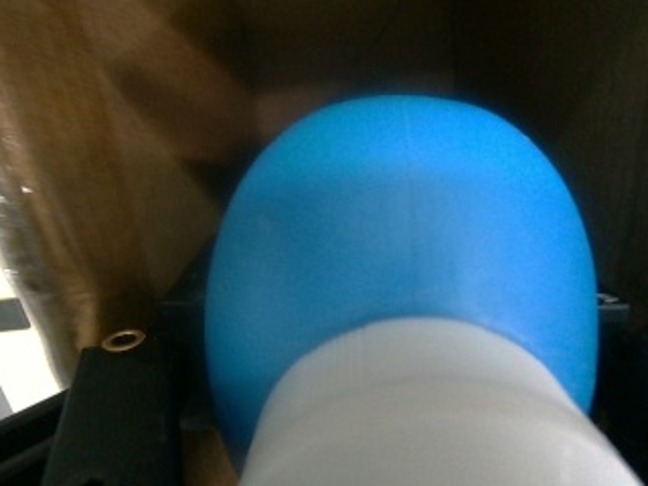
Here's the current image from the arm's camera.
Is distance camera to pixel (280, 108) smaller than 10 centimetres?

no

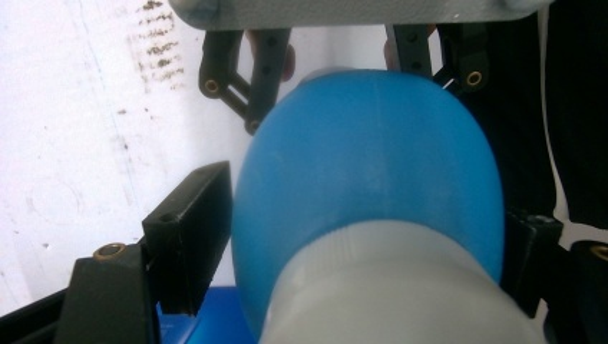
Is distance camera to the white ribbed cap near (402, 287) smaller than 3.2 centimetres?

no

